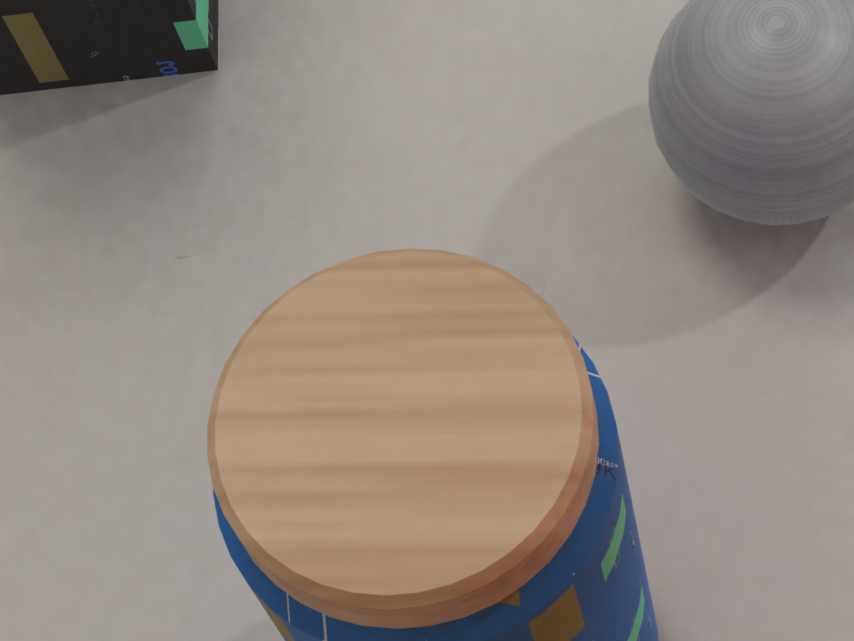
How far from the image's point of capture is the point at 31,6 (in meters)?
0.630

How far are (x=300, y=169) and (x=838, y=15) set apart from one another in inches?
6.29

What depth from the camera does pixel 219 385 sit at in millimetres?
446

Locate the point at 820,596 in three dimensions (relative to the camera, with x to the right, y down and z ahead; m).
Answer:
(0.096, 0.068, 0.568)

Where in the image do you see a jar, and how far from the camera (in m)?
(424, 462), 0.431 m

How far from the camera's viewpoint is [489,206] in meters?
0.630

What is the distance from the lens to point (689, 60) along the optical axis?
1.875ft

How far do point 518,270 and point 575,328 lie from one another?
0.023 metres

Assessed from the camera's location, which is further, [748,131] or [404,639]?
[748,131]

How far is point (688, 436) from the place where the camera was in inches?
23.29

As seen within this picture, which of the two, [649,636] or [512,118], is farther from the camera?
[512,118]

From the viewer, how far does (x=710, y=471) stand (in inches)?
23.09

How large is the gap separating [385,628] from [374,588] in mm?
16

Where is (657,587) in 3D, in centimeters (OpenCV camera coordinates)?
(5.7, 6.6, 57.5)

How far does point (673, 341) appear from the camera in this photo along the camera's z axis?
0.604m

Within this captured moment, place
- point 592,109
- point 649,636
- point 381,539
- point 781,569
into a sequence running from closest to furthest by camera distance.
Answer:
point 381,539 → point 649,636 → point 781,569 → point 592,109

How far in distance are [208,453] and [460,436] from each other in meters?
0.049

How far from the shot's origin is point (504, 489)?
426 millimetres
